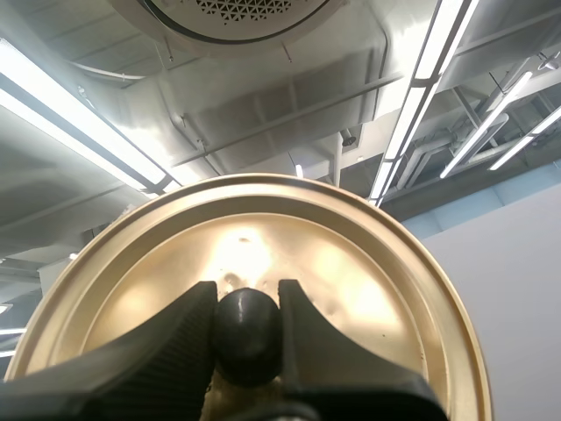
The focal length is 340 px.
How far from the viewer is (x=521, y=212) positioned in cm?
55.4

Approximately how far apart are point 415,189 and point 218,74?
157.25 inches

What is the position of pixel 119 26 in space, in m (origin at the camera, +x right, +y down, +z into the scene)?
(-1.070, -1.171, 2.160)

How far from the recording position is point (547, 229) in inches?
21.26

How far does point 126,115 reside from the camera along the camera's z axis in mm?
2172

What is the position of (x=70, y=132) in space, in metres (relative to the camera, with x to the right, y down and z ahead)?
(-1.067, -0.378, 1.666)

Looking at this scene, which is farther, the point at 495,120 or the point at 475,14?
the point at 495,120

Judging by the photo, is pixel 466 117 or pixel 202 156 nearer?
pixel 202 156

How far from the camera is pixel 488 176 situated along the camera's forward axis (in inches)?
199.01

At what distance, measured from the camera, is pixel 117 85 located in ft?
7.52

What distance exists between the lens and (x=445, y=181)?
16.941 feet

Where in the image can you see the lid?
(351, 288)

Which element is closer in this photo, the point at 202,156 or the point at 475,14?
the point at 475,14

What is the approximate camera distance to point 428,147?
4269 mm

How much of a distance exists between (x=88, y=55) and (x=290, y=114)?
1.41 metres

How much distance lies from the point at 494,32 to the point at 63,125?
2567 millimetres

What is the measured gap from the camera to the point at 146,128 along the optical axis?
2114 mm

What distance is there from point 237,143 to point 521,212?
213.1 centimetres
